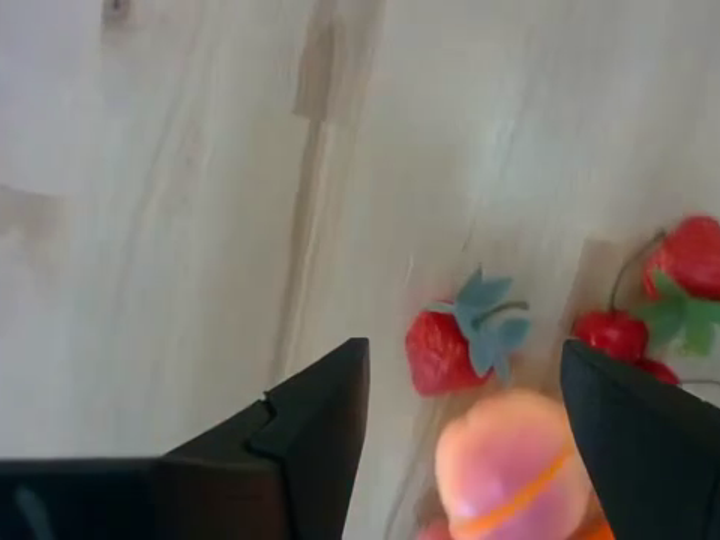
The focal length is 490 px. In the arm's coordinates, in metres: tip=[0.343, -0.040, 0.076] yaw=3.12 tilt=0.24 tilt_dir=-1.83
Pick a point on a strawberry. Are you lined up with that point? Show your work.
Strawberry: pixel (459, 344)
Spot straight below the gripper: (439, 302)
Gap right in the picture: about 0.006 m
Gap up in the picture: about -0.014 m
Picture right, in the arm's axes = (cos(yaw), sin(yaw)) = (cos(3.12), sin(3.12)) = (-1.000, 0.022)
Picture up, in the arm's axes = (-sin(yaw), cos(yaw)) = (-0.022, -1.000)
Move = gap right * picture right + gap up * picture up = 0.006 * (-1.000, 0.022) + (-0.014) * (-0.022, -1.000) = (-0.006, 0.014) m
Goal = tip + move = (0.343, -0.040) + (-0.006, 0.014) = (0.337, -0.026) m
Distance to move = sqrt((-0.006)^2 + 0.014^2) = 0.015 m
Lined up (within 0.02 m)? 0.015 < 0.02, so yes
